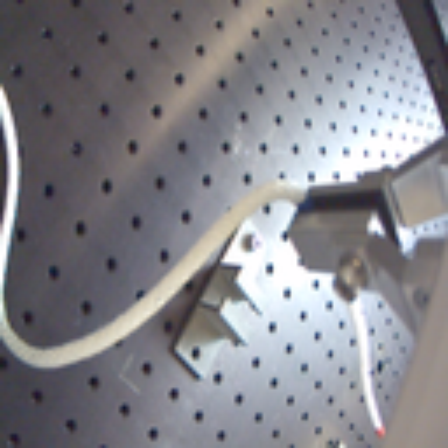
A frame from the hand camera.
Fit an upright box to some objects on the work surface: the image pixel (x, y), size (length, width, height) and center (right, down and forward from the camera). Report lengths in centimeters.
1. metal bracket: [222, 313]; [8.1, 4.0, 2.6]; [0.8, 3.9, 22.6] cm

